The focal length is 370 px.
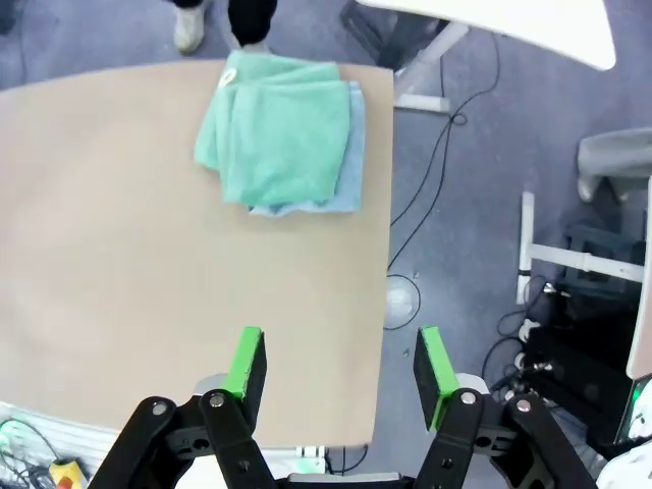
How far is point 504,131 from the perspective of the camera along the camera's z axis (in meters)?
1.46

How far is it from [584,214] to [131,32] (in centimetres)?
227.4

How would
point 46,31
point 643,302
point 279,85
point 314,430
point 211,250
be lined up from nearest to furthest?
point 279,85
point 211,250
point 314,430
point 643,302
point 46,31

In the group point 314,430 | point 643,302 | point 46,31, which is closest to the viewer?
point 314,430

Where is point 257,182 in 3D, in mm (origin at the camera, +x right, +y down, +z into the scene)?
(-86, -82, 438)

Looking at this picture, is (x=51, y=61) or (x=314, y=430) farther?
(x=51, y=61)

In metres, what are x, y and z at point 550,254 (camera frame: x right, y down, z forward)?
(0.903, 0.013, 1.316)

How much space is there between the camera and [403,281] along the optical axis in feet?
4.88

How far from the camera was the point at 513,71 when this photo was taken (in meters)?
1.43

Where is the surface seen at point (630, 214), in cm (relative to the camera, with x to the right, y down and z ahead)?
(171.4, -20.7, 159.0)

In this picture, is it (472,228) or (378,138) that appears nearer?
(378,138)

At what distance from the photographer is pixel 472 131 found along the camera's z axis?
1.45 m

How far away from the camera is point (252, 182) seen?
0.44 meters

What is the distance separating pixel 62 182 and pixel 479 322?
1590mm

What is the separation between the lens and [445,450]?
0.08 meters

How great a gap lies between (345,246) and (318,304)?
9.2 cm

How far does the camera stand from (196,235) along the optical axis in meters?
0.50

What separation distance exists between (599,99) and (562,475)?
220.3 centimetres

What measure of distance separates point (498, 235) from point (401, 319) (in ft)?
1.85

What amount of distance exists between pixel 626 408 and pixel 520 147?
117.5 centimetres

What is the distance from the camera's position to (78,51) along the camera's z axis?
118.7cm

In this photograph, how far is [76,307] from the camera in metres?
0.49

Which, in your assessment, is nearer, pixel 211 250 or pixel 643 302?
pixel 211 250
